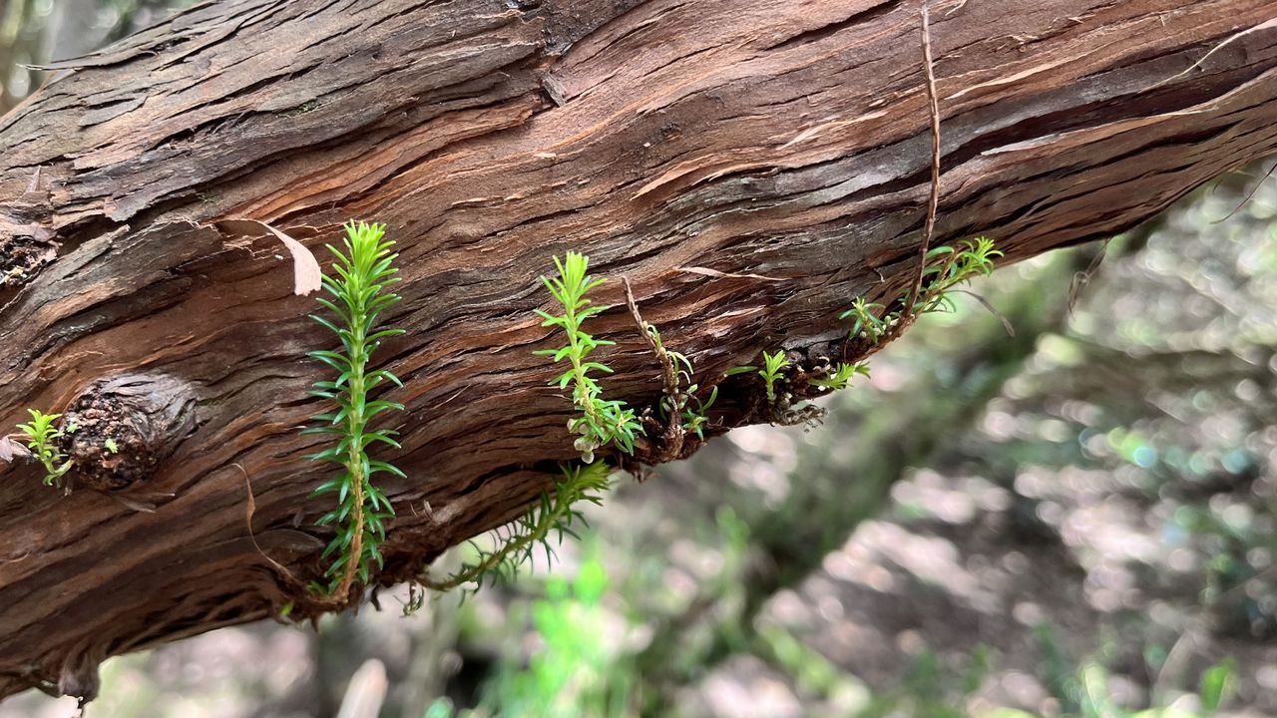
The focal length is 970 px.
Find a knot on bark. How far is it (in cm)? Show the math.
Pixel: (127, 428)
Endpoints: (73, 460), (190, 387)
Size in the image = √((190 − 73)² + (460 − 387)²) = 138 px
Real size ≈ 2.7 cm
Distance = focal length × real size / size in the image = 970 × 2.7 / 138 = 19.0 cm
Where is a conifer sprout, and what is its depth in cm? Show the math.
Pixel: (355, 404)
Endpoints: (345, 598), (360, 222)
Size in the image = √((360 − 345)² + (598 − 222)²) = 376 px
Real size ≈ 7.1 cm
Distance = focal length × real size / size in the image = 970 × 7.1 / 376 = 18.3 cm
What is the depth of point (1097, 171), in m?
0.187
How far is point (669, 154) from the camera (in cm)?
18.4
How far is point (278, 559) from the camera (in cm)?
20.6
